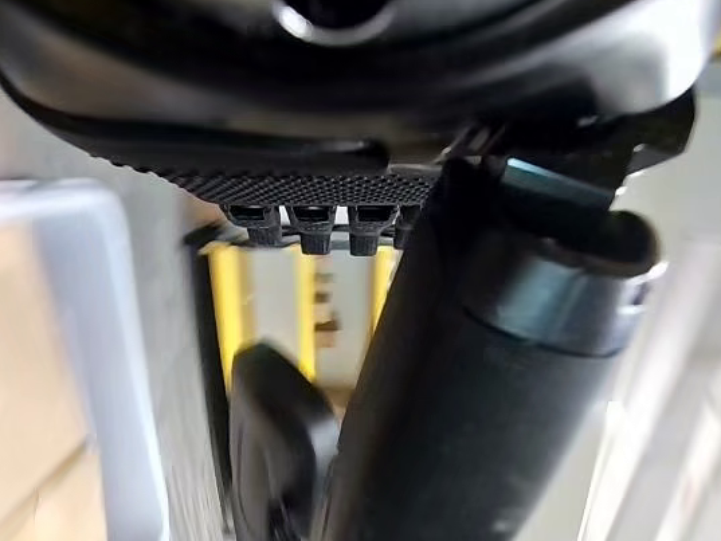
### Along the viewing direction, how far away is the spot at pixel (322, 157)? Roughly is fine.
6 cm

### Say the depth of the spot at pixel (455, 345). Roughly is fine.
7 cm

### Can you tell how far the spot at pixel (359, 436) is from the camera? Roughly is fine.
8 cm

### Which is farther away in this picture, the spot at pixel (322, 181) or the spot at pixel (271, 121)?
the spot at pixel (322, 181)

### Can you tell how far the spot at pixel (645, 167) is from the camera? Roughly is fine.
6 cm

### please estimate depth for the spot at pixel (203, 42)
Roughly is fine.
5 cm

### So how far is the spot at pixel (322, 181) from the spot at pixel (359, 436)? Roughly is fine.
5 cm

